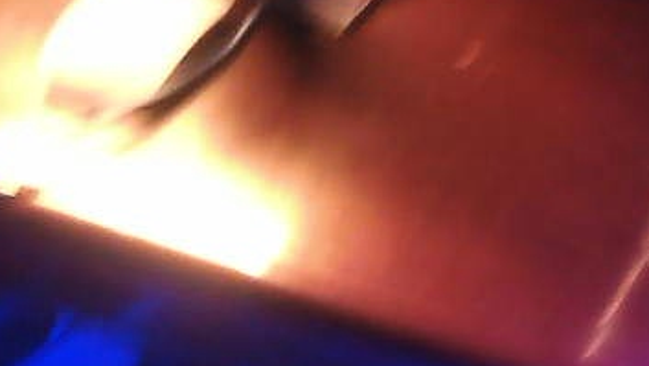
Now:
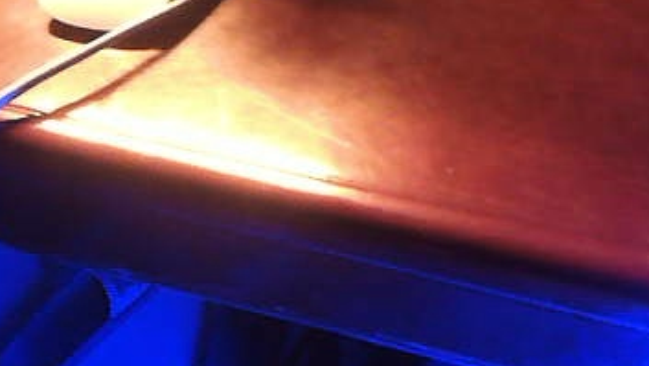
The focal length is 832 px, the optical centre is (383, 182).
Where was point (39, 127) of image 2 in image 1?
[37, 202]
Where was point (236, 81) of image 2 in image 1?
[218, 167]
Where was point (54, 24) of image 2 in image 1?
[52, 96]
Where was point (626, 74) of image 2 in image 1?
[568, 190]
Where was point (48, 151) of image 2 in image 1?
[44, 224]
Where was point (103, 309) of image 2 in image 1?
[43, 334]
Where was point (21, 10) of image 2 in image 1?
[21, 77]
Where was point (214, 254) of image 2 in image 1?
[184, 328]
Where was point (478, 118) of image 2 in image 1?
[435, 222]
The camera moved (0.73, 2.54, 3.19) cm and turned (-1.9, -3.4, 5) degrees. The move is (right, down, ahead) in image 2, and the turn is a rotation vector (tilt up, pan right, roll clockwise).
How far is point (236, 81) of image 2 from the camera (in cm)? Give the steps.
In image 1: (218, 167)
Lens distortion: small
With the camera's turn undone = (218, 167) rotated by (1.9, 3.4, -5) degrees = (267, 152)
Shift in y = 152 - 81 = 71 px
Pixels from centre = 152 - 182 = -30 px
Depth = (focal length * move down - pixels from centre * move ahead) / shift = (832 * 2.54 - (-30) * 3.19) / 71 = (2113.28 - (-95.7)) / 71 = 2208.98 / 71 = 31.1 cm
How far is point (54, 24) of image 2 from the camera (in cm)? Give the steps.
In image 1: (52, 96)
Lens distortion: small
With the camera's turn undone = (52, 96) rotated by (1.9, 3.4, -5) degrees = (100, 97)
Shift in y = 97 - 24 = 73 px
Pixels from centre = 97 - 182 = -85 px
Depth = (focal length * move down - pixels from centre * move ahead) / shift = (832 * 2.54 - (-85) * 3.19) / 73 = (2113.28 - (-271.15)) / 73 = 2384.43 / 73 = 32.7 cm
